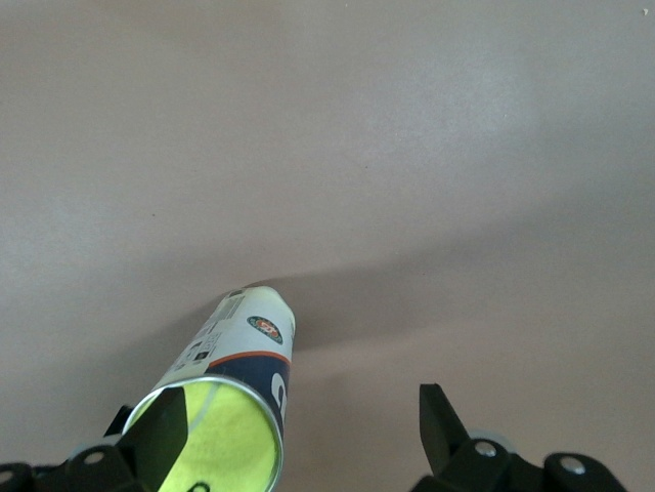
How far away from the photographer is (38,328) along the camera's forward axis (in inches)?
14.88

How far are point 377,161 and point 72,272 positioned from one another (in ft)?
1.008

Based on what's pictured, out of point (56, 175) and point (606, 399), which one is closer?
point (56, 175)

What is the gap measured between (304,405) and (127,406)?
171mm

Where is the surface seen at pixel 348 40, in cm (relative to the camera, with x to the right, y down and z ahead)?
(1.7, -18.8, 35.8)

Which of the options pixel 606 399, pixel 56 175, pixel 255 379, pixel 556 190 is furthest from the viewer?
pixel 606 399

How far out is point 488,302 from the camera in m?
0.399

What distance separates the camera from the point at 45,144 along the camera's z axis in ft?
1.165

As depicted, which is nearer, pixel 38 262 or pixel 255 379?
pixel 255 379

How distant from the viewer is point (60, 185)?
361 millimetres

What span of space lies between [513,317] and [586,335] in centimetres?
8.4

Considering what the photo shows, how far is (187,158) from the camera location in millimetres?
364

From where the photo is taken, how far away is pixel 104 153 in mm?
359

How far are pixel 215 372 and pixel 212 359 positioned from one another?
1.6 cm

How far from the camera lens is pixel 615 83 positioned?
1.235 feet

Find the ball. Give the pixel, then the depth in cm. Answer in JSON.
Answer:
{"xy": [215, 451], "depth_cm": 17.3}

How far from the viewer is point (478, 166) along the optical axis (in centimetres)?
38.0

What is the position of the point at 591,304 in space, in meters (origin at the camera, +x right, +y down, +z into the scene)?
(0.270, 0.059, 0.406)
